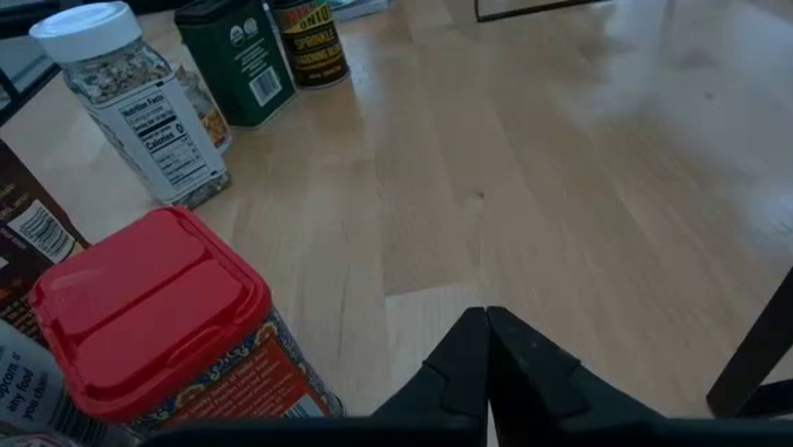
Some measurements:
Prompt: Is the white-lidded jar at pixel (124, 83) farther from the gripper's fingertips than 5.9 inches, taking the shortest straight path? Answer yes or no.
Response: yes

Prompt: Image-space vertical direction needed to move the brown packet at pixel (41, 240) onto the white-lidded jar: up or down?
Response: up

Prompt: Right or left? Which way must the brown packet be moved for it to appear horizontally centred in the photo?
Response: right

